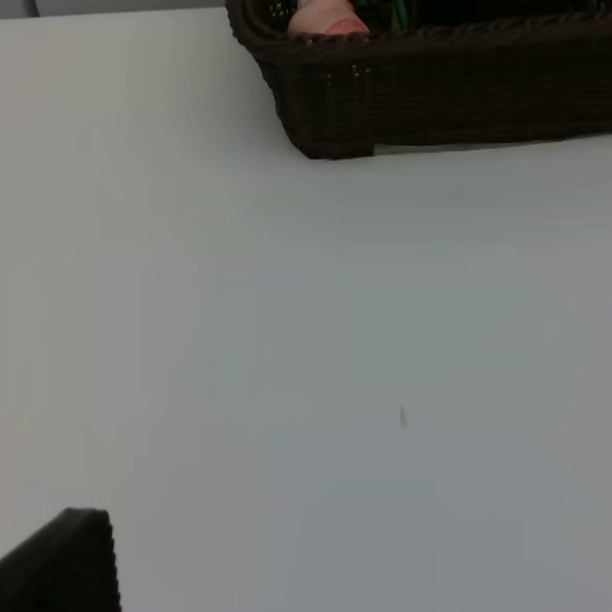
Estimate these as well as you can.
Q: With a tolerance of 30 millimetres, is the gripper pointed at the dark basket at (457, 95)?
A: No
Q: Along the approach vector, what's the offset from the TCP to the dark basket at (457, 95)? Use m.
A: 0.401 metres
